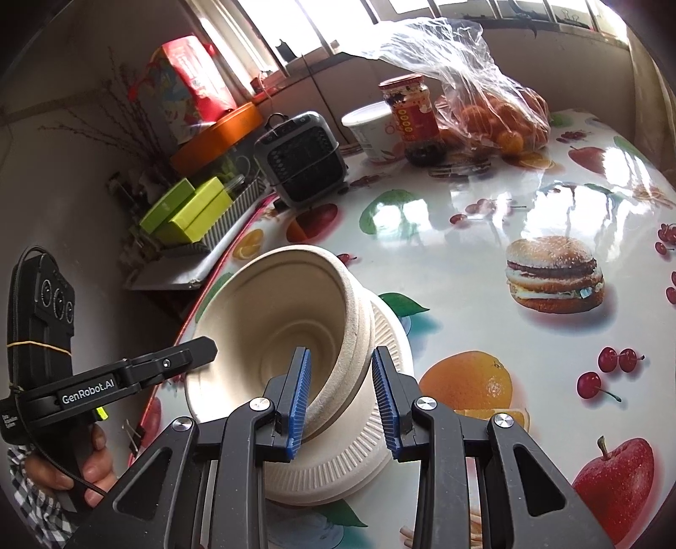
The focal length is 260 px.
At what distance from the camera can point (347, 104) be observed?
538mm

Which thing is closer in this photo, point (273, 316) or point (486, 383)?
point (486, 383)

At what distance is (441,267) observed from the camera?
21.4cm

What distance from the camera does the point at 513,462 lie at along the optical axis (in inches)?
1.83

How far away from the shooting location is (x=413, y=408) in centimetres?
7.7

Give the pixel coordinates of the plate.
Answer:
(377,433)

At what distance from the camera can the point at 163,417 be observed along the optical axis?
0.247 metres

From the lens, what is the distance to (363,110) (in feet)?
1.235

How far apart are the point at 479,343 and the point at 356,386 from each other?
10.1 centimetres

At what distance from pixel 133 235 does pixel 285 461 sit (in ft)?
3.362

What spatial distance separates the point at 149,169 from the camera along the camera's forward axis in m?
0.700

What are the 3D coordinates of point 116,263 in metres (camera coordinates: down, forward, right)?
(-0.099, 0.779, -0.907)

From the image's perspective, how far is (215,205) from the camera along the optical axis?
525 mm

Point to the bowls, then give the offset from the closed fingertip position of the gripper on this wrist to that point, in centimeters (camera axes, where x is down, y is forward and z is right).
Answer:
(279, 321), offset (-1.1, 6.4, -4.5)

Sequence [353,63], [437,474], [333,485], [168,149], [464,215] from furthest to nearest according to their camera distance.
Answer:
1. [168,149]
2. [353,63]
3. [464,215]
4. [333,485]
5. [437,474]

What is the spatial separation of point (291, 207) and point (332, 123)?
346 millimetres

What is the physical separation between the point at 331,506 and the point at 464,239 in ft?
0.807

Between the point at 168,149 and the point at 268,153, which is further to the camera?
the point at 168,149

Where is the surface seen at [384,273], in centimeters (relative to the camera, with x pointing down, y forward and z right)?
(-1.3, 24.1, 4.4)
